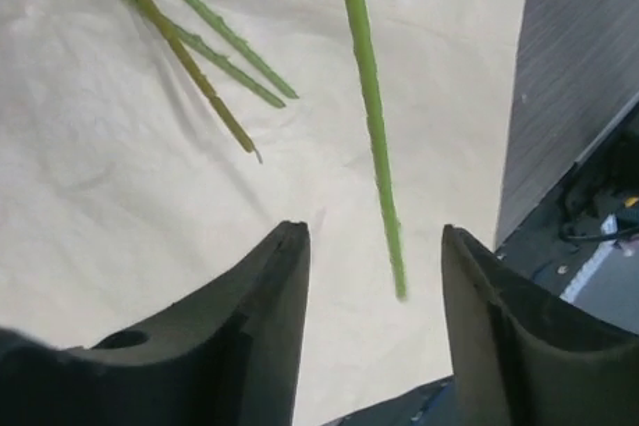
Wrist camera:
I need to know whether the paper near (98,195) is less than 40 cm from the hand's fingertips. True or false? true
